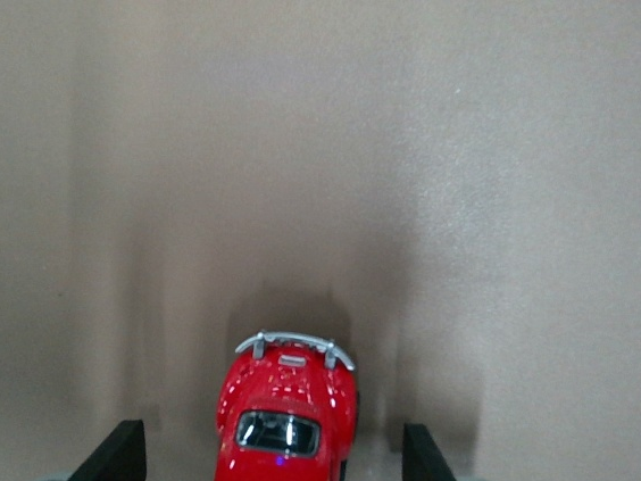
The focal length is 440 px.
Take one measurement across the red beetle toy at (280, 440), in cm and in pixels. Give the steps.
True span ~ 4.0 cm
Edges: (219, 436), (350, 446)
Span in pixels = sqrt((350 - 219)**2 + (446 - 436)**2) = 131 px
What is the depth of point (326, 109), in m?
0.147
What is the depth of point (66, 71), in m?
0.154
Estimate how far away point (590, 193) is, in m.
0.141
